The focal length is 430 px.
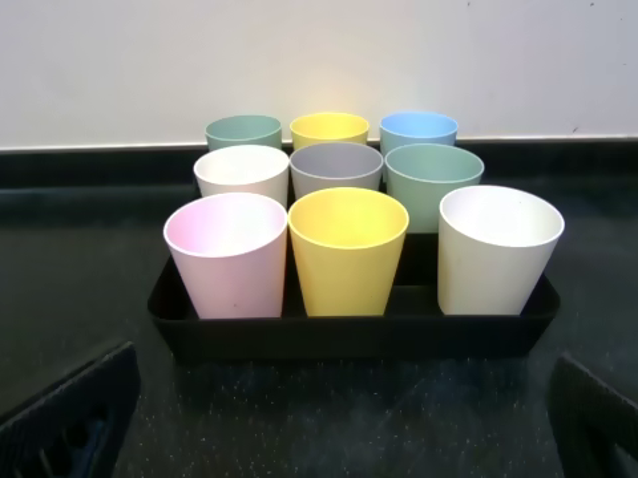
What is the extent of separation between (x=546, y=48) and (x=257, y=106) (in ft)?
1.00

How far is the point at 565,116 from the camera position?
1.544 feet

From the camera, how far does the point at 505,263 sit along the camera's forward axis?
0.25 metres

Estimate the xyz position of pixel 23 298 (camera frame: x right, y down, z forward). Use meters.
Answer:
(-0.246, 0.049, 0.357)

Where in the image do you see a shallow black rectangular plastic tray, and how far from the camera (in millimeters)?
(356, 336), 278 millimeters

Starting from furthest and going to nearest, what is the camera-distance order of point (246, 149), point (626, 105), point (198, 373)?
point (626, 105) → point (246, 149) → point (198, 373)

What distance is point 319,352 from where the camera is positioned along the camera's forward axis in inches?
11.32

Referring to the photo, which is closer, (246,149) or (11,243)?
(246,149)

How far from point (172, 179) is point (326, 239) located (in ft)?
0.90

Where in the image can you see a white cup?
[241,173]

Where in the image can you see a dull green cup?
(242,130)

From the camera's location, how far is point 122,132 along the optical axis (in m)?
0.49

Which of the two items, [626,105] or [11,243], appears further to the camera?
[626,105]

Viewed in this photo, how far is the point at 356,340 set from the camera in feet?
0.92

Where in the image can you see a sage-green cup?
(432, 173)

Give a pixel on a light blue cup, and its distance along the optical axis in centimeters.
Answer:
(418, 129), 42.6 centimeters

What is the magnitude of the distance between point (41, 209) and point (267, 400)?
378mm

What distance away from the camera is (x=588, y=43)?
0.43 metres

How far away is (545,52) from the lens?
1.431 feet

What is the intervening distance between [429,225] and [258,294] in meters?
0.15

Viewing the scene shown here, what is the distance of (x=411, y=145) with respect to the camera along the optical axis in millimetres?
356

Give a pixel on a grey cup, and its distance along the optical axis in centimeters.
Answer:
(335, 167), 36.4 centimeters

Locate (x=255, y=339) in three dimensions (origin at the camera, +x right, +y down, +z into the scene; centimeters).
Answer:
(-4.1, 6.5, 27.9)
